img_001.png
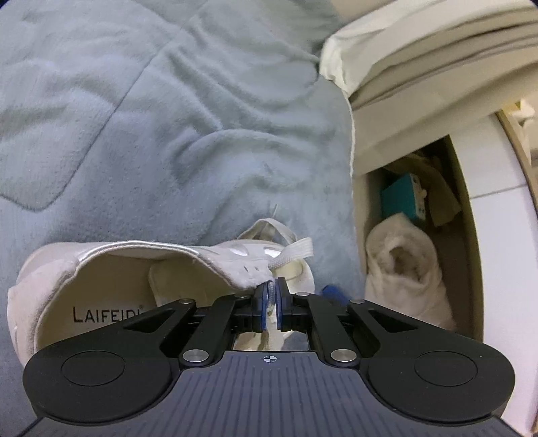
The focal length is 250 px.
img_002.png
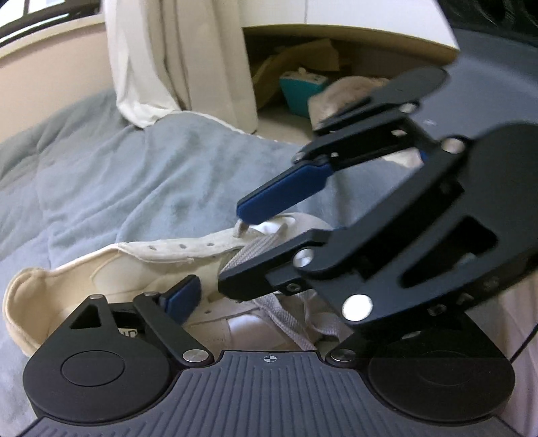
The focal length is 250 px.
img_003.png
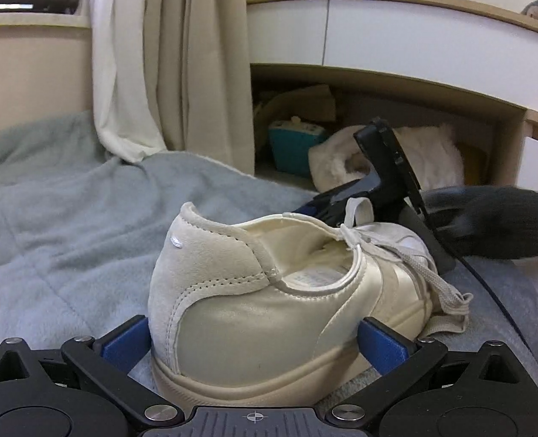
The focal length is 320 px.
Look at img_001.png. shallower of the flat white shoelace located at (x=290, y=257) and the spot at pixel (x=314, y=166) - the flat white shoelace located at (x=290, y=257)
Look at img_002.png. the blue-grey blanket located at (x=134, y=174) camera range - 314 millimeters
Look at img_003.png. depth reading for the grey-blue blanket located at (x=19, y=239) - 244 millimeters
